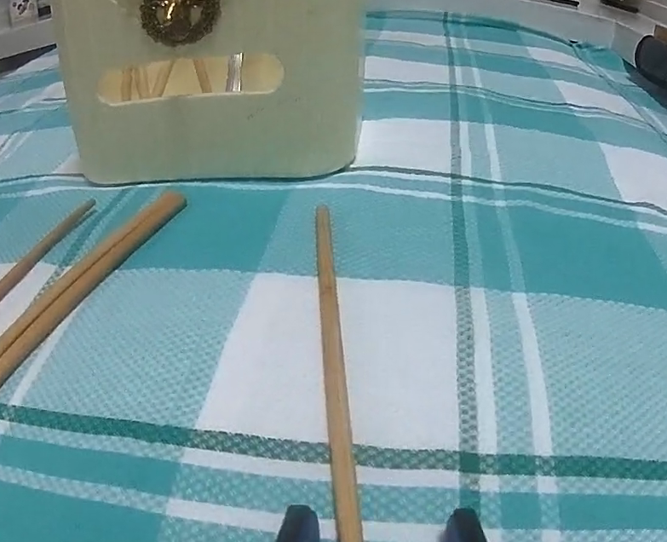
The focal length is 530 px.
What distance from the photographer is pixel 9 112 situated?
443 millimetres

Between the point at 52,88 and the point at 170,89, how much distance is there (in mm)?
360

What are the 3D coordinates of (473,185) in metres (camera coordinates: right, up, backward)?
(0.071, 0.046, -0.263)

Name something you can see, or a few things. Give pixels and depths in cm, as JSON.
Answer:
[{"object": "checked tablecloth", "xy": [558, 348], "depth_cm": 16.6}, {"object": "cream utensil holder", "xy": [217, 83], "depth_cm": 23.9}, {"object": "single chopstick", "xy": [341, 407], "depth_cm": 14.8}]

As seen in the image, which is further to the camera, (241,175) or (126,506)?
(241,175)

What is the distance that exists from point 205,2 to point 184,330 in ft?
0.484

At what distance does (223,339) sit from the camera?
173mm

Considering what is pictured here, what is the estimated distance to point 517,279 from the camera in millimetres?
198

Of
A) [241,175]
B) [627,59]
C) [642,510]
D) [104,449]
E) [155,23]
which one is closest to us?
[642,510]

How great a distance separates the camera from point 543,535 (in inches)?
4.42

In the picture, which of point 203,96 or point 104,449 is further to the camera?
point 203,96

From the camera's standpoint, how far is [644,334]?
0.172 metres

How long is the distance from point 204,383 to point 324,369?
0.125 ft

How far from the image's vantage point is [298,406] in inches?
5.88

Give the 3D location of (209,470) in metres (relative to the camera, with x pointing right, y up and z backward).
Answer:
(-0.035, -0.053, -0.131)

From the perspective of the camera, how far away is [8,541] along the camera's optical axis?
0.110 meters

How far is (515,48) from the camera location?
0.574 m

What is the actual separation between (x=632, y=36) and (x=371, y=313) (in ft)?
2.059
